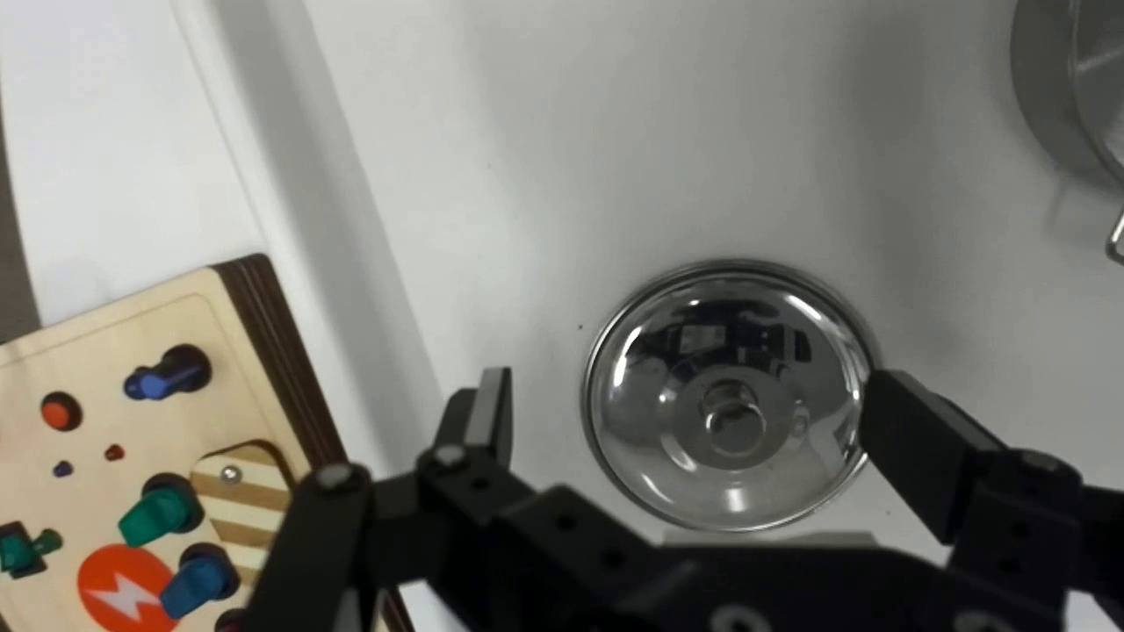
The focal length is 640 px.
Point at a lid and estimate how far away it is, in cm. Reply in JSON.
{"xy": [731, 358], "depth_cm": 20.4}
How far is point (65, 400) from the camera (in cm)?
22.0
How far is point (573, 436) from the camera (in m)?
0.22
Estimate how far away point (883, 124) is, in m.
0.18
